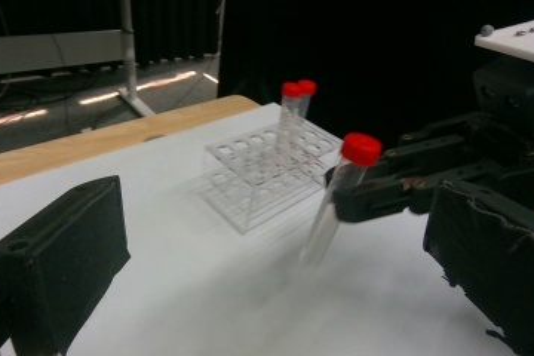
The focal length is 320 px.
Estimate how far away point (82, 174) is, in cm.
39.6
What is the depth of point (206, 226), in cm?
35.8
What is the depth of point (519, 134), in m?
0.19
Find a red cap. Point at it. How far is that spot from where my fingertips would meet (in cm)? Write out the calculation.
Where the fingertips would meet: at (272, 200), depth ~ 11.4 cm
Red cap: at (361, 149), depth ~ 17.7 cm
Forward = object depth - fingertip depth = 17.7 - 11.4 = 6.3 cm
Right of the fingertips ~ 5.5 cm
Down from the fingertips ~ -2.4 cm
Straight-line distance = sqrt(forward**2 + right**2 + down**2) = sqrt(6.3**2 + 5.5**2 + (-2.4)**2) = 8.7 cm
